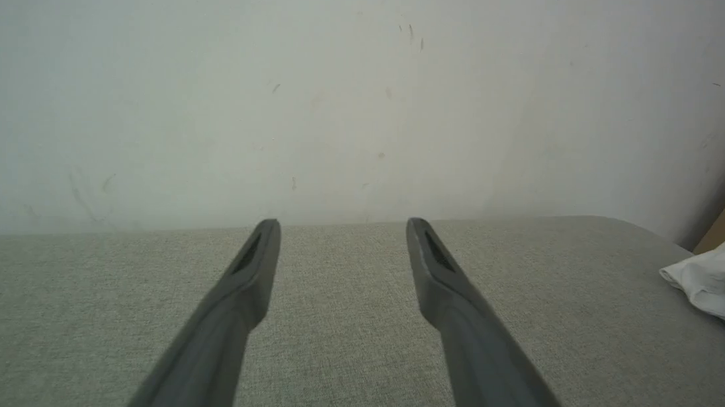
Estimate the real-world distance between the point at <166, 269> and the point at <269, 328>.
Roughly 11.3 cm in a straight line.
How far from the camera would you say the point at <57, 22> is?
Somewhere near 28.9 cm.
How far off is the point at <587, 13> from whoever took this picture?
Roughly 44.4 cm from the viewpoint.
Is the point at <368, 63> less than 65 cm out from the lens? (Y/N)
Y
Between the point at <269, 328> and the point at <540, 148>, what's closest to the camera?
The point at <269, 328>.
